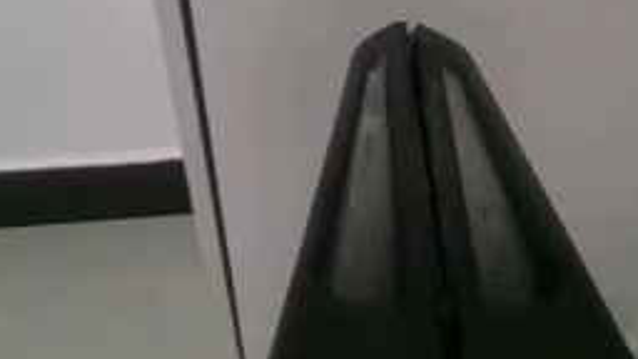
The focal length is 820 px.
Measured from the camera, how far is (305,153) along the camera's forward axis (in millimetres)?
353

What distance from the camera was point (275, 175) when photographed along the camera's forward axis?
36.2cm

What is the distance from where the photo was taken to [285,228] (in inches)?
15.33

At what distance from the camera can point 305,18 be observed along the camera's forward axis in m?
0.301

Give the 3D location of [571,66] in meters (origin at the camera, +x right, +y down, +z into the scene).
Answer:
(0.106, -0.048, 0.337)

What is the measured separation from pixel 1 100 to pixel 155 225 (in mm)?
180

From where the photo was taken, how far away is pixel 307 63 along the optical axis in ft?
1.040

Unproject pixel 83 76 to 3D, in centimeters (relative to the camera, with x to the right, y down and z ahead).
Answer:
(-19.1, -8.5, 66.8)

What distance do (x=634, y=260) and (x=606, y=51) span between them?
161 mm

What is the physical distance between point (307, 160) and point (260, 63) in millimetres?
59

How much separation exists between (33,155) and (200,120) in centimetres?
44.6

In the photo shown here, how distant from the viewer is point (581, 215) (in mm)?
415

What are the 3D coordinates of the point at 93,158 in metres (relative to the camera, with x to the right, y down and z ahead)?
(-0.199, -0.020, 0.734)

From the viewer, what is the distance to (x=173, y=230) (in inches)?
30.31

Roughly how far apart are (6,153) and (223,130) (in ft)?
1.484

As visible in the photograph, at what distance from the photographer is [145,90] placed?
2.246ft

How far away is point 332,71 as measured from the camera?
1.051 ft
